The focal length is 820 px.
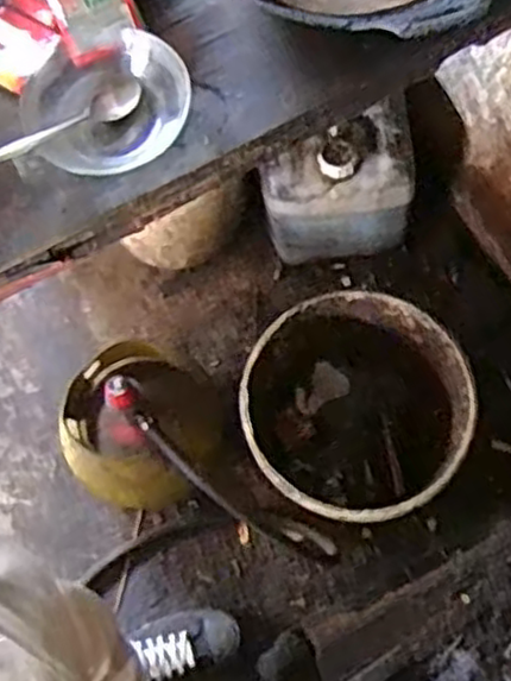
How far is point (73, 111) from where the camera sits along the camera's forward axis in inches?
30.82

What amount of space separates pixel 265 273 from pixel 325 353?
0.663 ft

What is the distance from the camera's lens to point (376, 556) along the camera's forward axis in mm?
1387

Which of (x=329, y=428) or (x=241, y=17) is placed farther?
(x=329, y=428)

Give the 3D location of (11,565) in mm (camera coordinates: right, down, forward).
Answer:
(-183, 168, 634)

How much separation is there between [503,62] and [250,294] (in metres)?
0.61

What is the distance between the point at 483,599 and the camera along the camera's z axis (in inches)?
35.04

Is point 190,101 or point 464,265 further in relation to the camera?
point 464,265

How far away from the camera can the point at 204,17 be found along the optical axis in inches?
32.77

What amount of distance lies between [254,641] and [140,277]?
66.7 centimetres

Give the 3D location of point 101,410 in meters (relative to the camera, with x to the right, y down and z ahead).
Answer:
(-0.225, 0.101, 1.214)

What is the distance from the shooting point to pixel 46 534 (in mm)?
1402

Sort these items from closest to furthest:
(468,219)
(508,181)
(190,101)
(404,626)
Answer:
(190,101) → (404,626) → (508,181) → (468,219)

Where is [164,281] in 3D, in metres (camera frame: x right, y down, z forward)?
(-0.170, -0.113, 1.536)

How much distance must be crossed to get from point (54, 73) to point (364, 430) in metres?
0.82

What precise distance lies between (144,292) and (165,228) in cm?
19.8

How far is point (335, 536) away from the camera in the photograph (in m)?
1.36

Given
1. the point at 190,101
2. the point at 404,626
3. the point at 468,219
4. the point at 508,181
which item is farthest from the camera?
the point at 468,219

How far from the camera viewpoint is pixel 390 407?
54.39 inches

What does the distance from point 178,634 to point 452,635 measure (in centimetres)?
54.9

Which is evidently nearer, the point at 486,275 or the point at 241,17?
the point at 241,17

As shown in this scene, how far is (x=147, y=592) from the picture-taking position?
1388 millimetres

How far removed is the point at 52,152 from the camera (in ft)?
2.56
